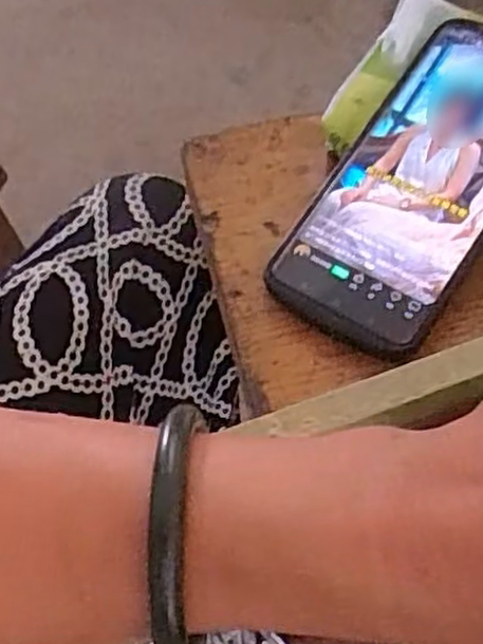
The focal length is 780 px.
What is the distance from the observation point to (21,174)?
1299 millimetres

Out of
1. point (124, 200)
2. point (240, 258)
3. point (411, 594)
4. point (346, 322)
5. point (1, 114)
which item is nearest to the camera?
point (411, 594)

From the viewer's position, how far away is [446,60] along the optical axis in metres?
0.38

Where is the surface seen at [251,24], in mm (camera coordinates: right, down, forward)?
(18, -509, 1370)

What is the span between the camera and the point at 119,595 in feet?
0.63

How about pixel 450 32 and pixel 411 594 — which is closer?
pixel 411 594

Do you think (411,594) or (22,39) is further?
(22,39)

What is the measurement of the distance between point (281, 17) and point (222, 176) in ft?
3.50

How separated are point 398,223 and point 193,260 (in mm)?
140

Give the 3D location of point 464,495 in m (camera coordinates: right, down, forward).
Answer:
(0.049, 0.038, 0.167)

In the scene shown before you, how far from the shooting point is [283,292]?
34.8cm

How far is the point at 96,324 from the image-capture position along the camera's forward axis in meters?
0.42

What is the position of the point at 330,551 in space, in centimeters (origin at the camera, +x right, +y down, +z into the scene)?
(1.9, 5.0, 16.7)

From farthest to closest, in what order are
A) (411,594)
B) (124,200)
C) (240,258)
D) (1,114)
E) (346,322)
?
(1,114)
(124,200)
(240,258)
(346,322)
(411,594)

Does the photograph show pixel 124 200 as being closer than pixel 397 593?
No

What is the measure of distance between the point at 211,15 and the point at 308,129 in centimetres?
102.0

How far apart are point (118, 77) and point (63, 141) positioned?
0.14 m

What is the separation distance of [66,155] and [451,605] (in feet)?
4.06

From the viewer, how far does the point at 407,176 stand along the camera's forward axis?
357 millimetres

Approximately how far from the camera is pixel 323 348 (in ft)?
1.10

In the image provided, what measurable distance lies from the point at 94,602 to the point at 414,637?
0.08 meters

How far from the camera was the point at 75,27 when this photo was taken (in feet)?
4.39

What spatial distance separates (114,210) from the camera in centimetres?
44.8
